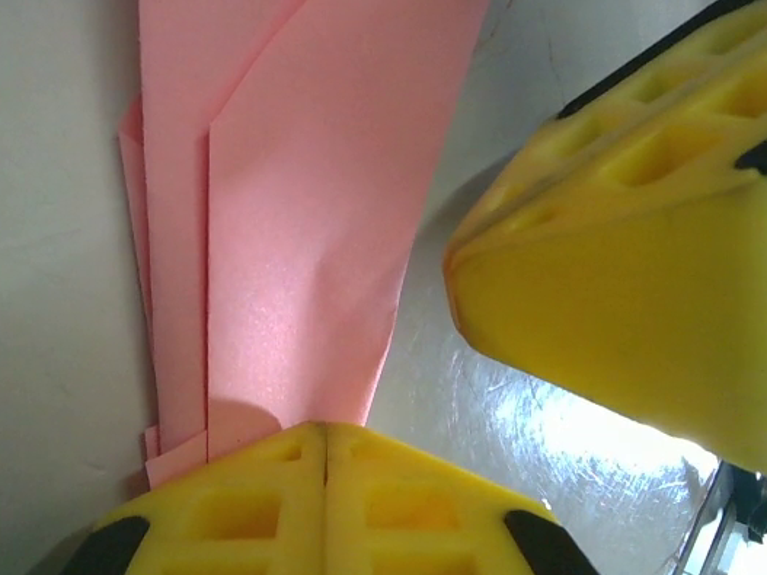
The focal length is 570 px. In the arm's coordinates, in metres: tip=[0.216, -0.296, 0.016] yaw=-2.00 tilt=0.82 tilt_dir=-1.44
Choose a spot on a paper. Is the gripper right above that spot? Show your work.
Paper: at (310, 22)
Spot straight below the gripper: (308, 445)
Offset right in the picture ~ 0.000 m
Offset up in the picture ~ 0.070 m
Picture right, in the arm's axes = (cos(yaw), sin(yaw)) = (cos(-2.00), sin(-2.00)) = (-0.416, -0.909)
Picture up, in the arm's axes = (-sin(yaw), cos(yaw)) = (0.909, -0.416)
Move = offset right * picture right + offset up * picture up = 0.000 * (-0.416, -0.909) + 0.070 * (0.909, -0.416) = (0.064, -0.029) m
Goal = tip + move = (0.216, -0.296) + (0.064, -0.029) = (0.280, -0.325) m
Distance to move = sqrt(0.064**2 + (-0.029)**2) = 0.070 m
Lined up (within 0.02 m)? 0.070 >= 0.02, so no
